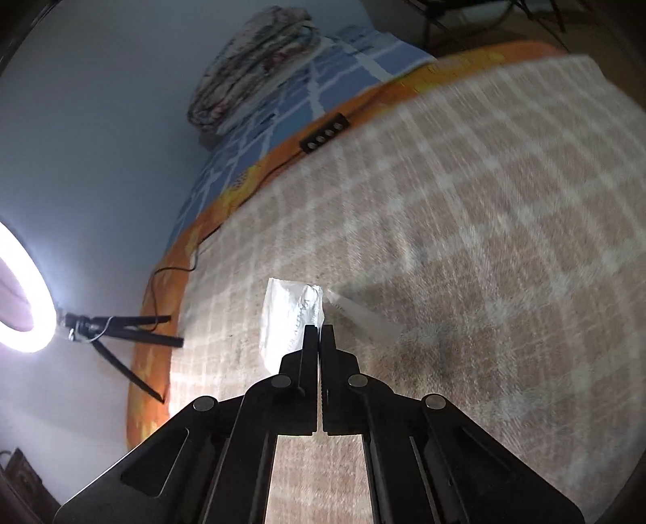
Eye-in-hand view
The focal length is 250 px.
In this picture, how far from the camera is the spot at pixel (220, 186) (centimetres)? 58.8
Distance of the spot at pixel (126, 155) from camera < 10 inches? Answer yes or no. No
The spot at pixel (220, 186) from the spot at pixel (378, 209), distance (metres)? 0.537
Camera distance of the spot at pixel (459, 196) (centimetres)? 13.6
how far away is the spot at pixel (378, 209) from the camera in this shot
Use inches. 6.9
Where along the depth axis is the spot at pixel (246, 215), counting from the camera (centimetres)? 28.8
